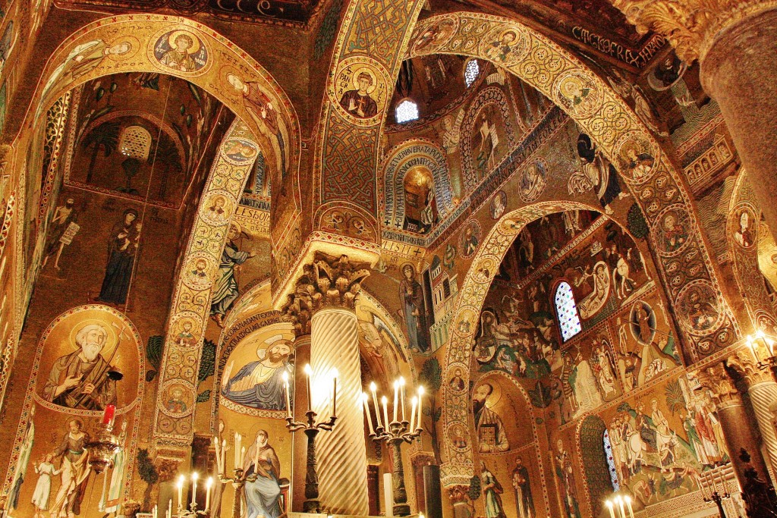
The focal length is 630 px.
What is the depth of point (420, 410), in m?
5.016
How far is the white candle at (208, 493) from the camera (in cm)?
593.8
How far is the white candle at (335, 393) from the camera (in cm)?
484.4
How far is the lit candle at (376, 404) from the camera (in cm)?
518.4
